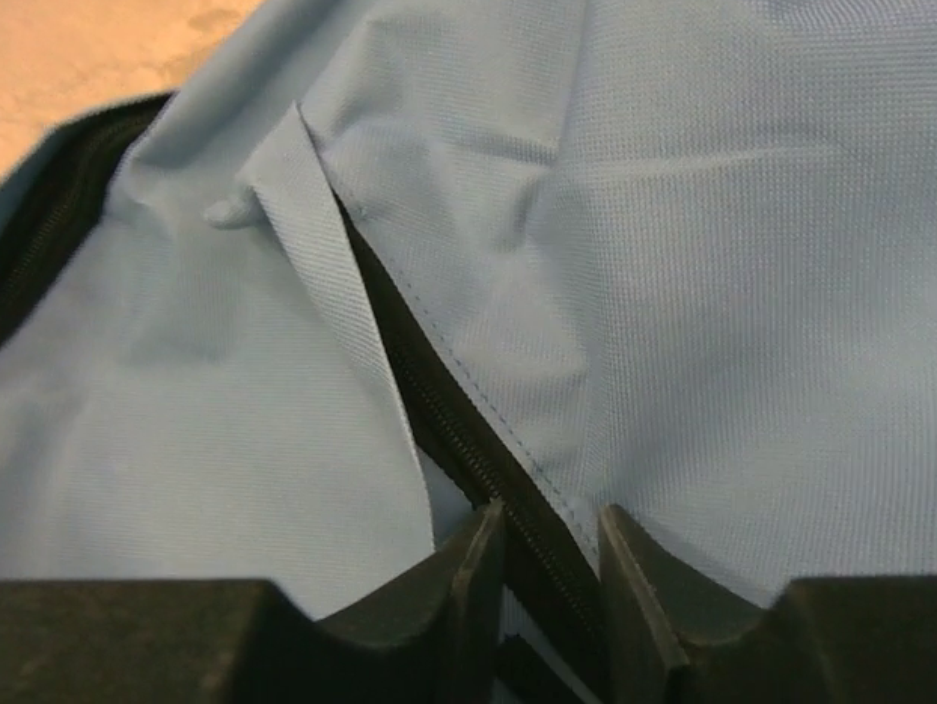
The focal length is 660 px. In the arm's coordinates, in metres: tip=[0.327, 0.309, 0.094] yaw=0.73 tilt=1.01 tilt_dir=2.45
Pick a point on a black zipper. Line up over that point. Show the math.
Black zipper: at (552, 582)
Spot straight below the gripper: (552, 512)
Gap right in the image ≈ 0.000 m
Gap up in the image ≈ -0.015 m
Image right, in the arm's axes = (cos(yaw), sin(yaw)) = (cos(0.73), sin(0.73)) = (0.745, 0.667)
Image up, in the arm's axes = (-sin(yaw), cos(yaw)) = (-0.667, 0.745)
Move = gap right · image right + gap up · image up = 0.000 · (0.745, 0.667) + (-0.015) · (-0.667, 0.745) = (0.010, -0.011) m
New position = tip + move = (0.327, 0.309) + (0.010, -0.011) = (0.337, 0.298) m
Distance to move = √(0.010² + (-0.011)²) = 0.015 m
Lined up to begin with (within 0.02 m)? 0.015 < 0.02, so yes
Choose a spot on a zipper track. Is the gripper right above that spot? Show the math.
Zipper track: at (50, 225)
Spot straight below the gripper: (552, 512)
Gap right in the image ≈ -0.188 m
Gap up in the image ≈ 0.100 m
Image right, in the arm's axes = (cos(yaw), sin(yaw)) = (cos(0.73), sin(0.73)) = (0.745, 0.667)
Image up, in the arm's axes = (-sin(yaw), cos(yaw)) = (-0.667, 0.745)
Move = gap right · image right + gap up · image up = -0.188 · (0.745, 0.667) + 0.100 · (-0.667, 0.745) = (-0.207, -0.051) m
New position = tip + move = (0.327, 0.309) + (-0.207, -0.051) = (0.120, 0.258) m
Distance to move = √((-0.207)² + (-0.051)²) = 0.213 m
Lined up (within 0.02 m)? 0.213 ≥ 0.02, so no
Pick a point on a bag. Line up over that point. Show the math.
Bag: at (702, 252)
Spot straight below the gripper: (552, 512)
Gap right in the image ≈ 0.037 m
Gap up in the image ≈ 0.054 m
Image right, in the arm's axes = (cos(yaw), sin(yaw)) = (cos(0.73), sin(0.73)) = (0.745, 0.667)
Image up, in the arm's axes = (-sin(yaw), cos(yaw)) = (-0.667, 0.745)
Move = gap right · image right + gap up · image up = 0.037 · (0.745, 0.667) + 0.054 · (-0.667, 0.745) = (-0.008, 0.065) m
New position = tip + move = (0.327, 0.309) + (-0.008, 0.065) = (0.319, 0.374) m
Distance to move = √((-0.008)² + 0.065²) = 0.065 m
Lined up to begin with (within 0.02 m)? 0.065 ≥ 0.02, so no
